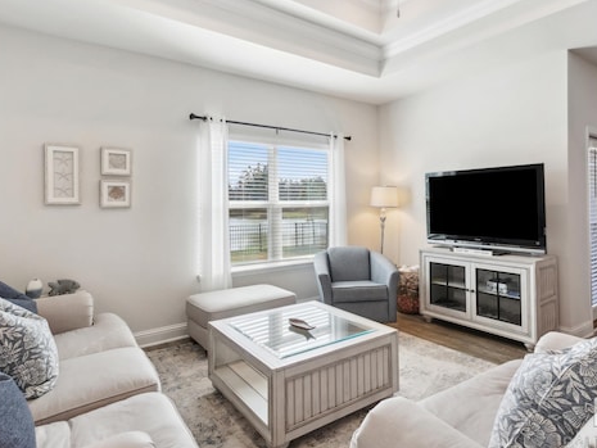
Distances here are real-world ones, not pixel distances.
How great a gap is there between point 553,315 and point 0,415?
12.6 feet

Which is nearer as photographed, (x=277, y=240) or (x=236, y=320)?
(x=236, y=320)

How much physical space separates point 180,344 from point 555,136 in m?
3.92

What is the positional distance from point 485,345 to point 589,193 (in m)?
1.83

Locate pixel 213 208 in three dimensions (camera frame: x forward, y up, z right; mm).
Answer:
(3720, 161, -841)

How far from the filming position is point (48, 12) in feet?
8.73

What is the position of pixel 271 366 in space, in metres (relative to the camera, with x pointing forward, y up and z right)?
(1.90, -0.72, -0.13)

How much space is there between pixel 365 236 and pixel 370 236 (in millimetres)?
95

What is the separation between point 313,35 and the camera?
3292 millimetres

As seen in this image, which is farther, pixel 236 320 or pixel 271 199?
pixel 271 199

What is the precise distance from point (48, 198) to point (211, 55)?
1828 millimetres

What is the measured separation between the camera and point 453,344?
329 cm

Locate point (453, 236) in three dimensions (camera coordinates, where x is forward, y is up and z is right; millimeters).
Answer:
(3808, -131, 1643)

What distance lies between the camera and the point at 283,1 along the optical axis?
2.87 meters

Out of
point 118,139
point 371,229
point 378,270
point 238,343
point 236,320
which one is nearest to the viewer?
point 238,343

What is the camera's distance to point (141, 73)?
3.38 m

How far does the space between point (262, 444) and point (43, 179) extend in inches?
102

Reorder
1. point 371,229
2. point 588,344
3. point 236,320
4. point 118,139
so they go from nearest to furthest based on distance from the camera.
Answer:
point 588,344 < point 236,320 < point 118,139 < point 371,229

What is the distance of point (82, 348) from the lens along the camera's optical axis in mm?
2220

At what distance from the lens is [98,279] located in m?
3.26

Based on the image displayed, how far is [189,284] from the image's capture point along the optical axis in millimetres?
3700

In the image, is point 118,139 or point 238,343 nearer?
point 238,343

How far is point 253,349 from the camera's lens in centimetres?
212
